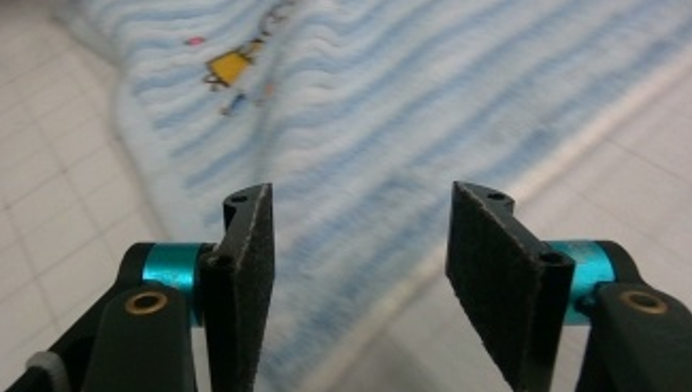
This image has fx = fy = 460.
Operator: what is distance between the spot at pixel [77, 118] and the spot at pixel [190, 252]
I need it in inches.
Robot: 8.2
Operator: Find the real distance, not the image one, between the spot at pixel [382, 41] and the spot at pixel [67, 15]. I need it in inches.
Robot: 8.3
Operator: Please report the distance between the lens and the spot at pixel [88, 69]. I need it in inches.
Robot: 10.4
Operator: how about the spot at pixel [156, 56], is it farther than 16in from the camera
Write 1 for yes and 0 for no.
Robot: 0
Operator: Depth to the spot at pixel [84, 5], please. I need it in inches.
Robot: 11.2
